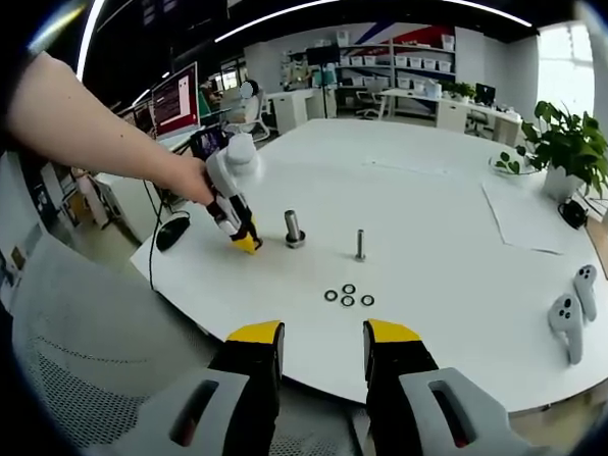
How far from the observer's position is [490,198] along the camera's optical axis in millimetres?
400

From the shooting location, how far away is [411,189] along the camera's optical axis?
47.4 centimetres

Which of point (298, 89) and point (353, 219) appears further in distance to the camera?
point (298, 89)

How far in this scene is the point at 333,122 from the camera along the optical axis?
1.068 m

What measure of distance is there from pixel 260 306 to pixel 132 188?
2.124m

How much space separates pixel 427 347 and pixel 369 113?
17.174 feet

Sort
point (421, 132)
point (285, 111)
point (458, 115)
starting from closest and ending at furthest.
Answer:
point (421, 132) < point (458, 115) < point (285, 111)

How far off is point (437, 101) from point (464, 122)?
472 millimetres

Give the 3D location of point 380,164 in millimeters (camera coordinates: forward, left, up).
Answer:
(598, -226, 190)

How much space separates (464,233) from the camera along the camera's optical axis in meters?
0.337

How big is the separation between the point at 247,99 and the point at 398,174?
8.074 ft

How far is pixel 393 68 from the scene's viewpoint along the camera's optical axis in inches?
150.46

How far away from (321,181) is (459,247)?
374 millimetres

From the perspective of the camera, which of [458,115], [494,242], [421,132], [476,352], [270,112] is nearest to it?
[476,352]

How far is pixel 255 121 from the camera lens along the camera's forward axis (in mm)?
2353

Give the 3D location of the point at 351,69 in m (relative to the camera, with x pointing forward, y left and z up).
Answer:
(4.434, -1.178, 4.147)

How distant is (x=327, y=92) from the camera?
3839 millimetres

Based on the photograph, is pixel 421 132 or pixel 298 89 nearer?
pixel 421 132

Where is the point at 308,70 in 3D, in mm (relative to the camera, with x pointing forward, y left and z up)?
(4063, -55, 3665)

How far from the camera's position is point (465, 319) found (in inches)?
8.54

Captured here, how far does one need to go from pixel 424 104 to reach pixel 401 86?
2.371ft

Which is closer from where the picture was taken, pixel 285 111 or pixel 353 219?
pixel 353 219

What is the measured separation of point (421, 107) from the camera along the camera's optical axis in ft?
13.242
